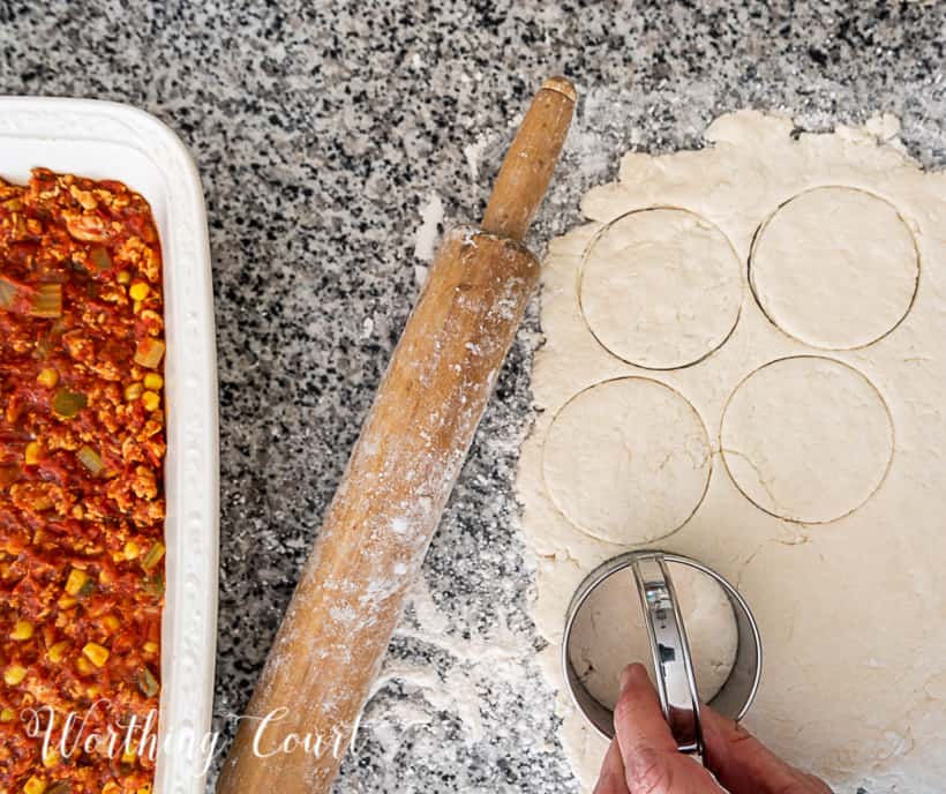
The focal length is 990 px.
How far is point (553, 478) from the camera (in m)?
0.401
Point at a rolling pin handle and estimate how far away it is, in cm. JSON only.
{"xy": [531, 160], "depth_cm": 35.7}
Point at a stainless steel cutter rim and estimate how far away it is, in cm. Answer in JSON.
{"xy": [738, 674], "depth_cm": 39.3}
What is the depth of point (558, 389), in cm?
40.1
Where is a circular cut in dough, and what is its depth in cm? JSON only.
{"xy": [627, 461], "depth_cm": 39.5}
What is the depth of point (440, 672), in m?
0.418
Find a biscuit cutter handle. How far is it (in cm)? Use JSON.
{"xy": [670, 651], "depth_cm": 34.3}
